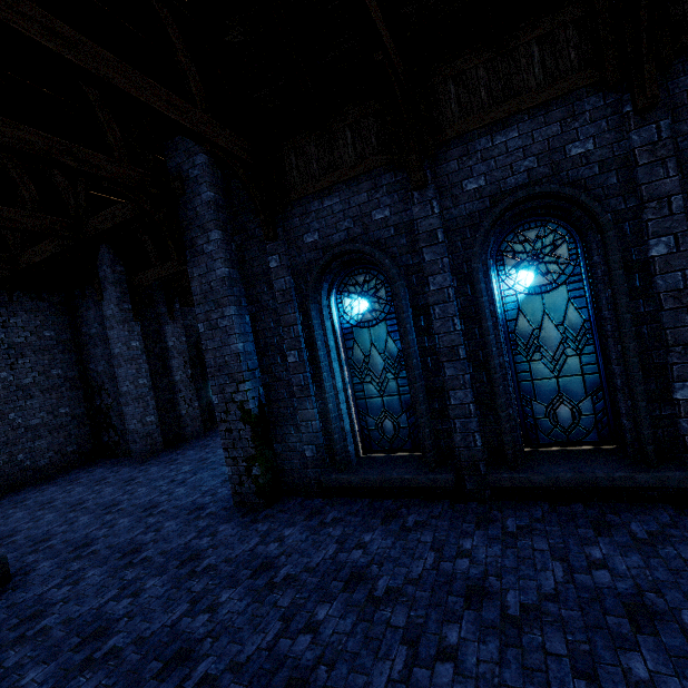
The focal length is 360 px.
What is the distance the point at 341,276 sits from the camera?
709 centimetres

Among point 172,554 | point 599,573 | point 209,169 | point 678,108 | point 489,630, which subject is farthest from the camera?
point 209,169

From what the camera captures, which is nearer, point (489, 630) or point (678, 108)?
point (489, 630)

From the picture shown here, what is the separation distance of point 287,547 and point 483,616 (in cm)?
312

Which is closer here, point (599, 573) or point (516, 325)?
point (599, 573)

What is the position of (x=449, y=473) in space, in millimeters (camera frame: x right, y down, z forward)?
(1731, 2122, 5829)

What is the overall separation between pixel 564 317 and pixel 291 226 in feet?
16.8

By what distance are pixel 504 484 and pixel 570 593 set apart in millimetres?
1753

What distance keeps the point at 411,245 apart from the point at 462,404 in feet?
9.25

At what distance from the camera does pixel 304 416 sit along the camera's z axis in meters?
7.21

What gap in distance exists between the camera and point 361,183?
6.33 m

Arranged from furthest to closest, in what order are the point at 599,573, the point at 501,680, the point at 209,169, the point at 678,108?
1. the point at 209,169
2. the point at 678,108
3. the point at 599,573
4. the point at 501,680

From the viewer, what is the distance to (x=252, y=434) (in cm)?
725

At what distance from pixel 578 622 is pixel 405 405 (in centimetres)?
385

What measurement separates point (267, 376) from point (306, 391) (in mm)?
1011

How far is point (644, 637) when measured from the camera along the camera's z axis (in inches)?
124

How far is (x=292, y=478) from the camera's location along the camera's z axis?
24.8ft

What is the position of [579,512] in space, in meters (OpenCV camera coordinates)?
(3.42, 2.44, 5.12)

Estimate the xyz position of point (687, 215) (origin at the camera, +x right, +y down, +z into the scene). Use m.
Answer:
(4.46, -1.67, 4.56)

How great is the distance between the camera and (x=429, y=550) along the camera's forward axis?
494 centimetres

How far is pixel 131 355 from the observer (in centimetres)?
1378

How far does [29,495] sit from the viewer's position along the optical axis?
11602mm

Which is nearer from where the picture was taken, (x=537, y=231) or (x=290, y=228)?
(x=537, y=231)
